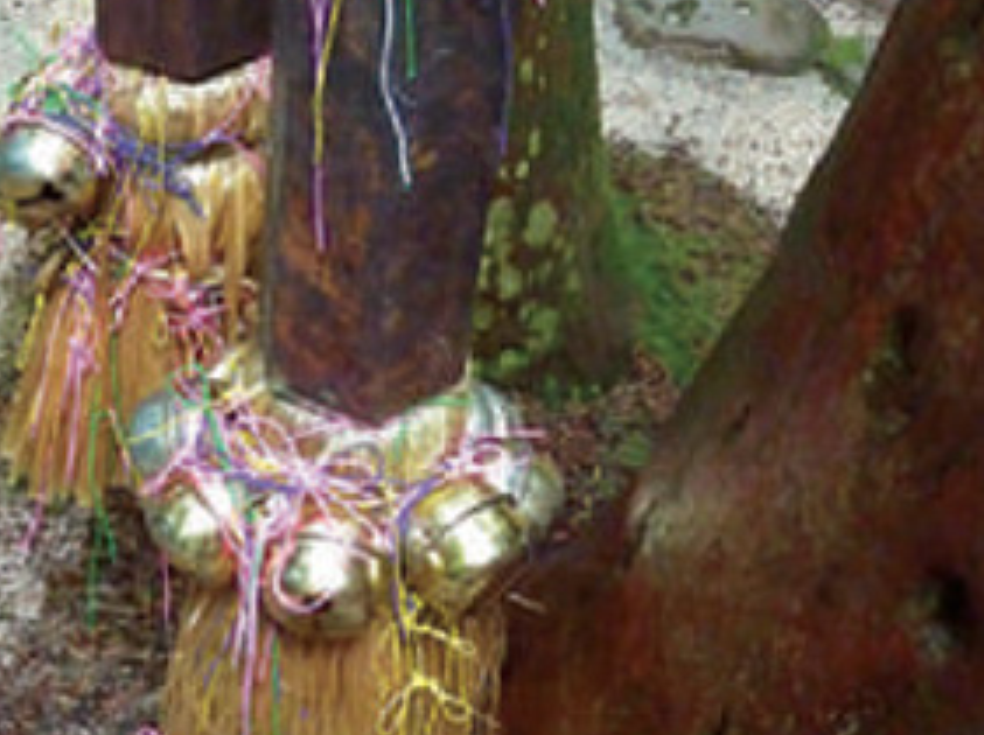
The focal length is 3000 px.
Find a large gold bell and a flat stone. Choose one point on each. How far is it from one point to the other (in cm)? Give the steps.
Large gold bell: pixel (460, 544), depth ≈ 180.4 cm
Flat stone: pixel (719, 12), depth ≈ 292.8 cm
Gap across the image ≈ 45.9 cm
Depth gap = 292.8 - 180.4 = 112.4 cm
Straight-line distance = √(gap across the image² + depth gap²) = √(45.9² + 112.4²) = 121.4 cm
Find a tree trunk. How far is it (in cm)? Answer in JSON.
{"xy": [551, 43], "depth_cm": 224.6}
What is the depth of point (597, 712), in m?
1.818
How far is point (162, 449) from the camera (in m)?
1.859
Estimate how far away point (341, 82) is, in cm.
175.5
